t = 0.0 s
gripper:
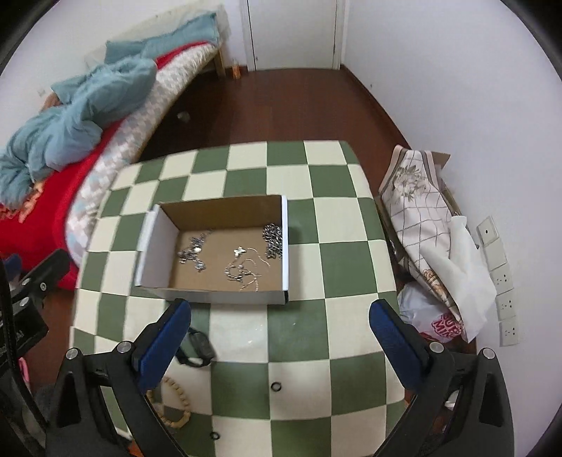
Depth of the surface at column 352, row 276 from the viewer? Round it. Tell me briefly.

I'd say 0.28 m.

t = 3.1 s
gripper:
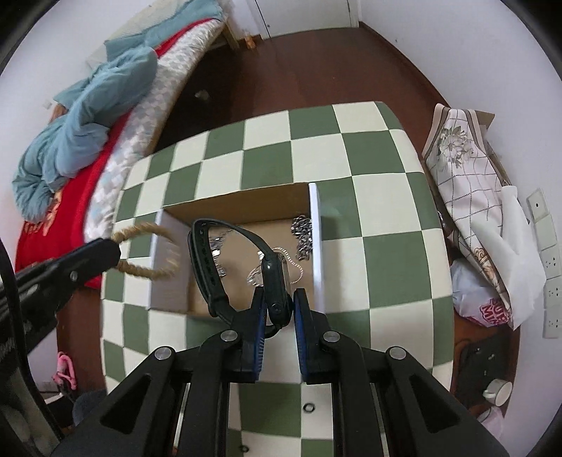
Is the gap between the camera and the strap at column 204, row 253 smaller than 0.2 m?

yep

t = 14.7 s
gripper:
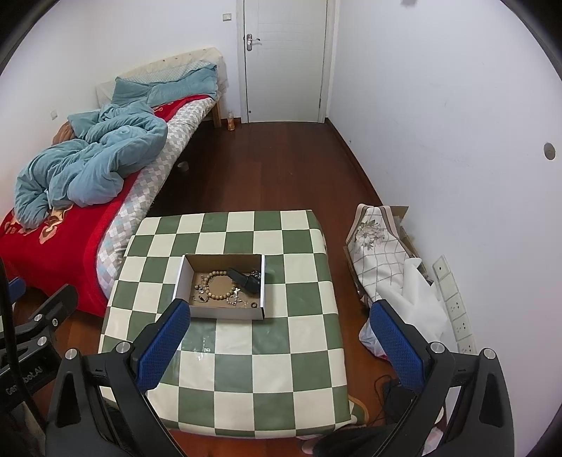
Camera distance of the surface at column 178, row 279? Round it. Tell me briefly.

Depth: 0.41 m.

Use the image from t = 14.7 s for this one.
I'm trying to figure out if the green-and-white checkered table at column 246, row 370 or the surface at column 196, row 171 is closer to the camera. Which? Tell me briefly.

The nearer one is the green-and-white checkered table at column 246, row 370.

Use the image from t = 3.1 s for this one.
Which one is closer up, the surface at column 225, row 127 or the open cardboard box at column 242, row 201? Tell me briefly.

The open cardboard box at column 242, row 201, I think.

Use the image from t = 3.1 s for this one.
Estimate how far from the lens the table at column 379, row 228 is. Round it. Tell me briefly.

The camera is 0.23 m from the table at column 379, row 228.

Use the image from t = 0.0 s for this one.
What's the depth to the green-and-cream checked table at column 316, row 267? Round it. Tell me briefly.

0.29 m from the camera.

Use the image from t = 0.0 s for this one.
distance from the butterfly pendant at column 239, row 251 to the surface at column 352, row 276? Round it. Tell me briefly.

Roughly 0.16 m.

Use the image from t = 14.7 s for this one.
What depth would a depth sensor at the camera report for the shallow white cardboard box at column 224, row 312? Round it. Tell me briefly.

Looks like 0.39 m.

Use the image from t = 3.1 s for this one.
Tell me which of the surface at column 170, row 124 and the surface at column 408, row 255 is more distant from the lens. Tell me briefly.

The surface at column 170, row 124, it's more distant.

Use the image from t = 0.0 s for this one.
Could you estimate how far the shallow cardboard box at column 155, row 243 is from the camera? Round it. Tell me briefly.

0.26 m.

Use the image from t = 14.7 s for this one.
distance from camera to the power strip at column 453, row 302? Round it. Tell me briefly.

Roughly 0.61 m from the viewpoint.

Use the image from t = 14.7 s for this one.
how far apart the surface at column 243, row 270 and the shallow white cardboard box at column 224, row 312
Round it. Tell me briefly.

I get 0.12 m.

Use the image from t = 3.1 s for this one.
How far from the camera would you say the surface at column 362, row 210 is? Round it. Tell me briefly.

Around 0.24 m.

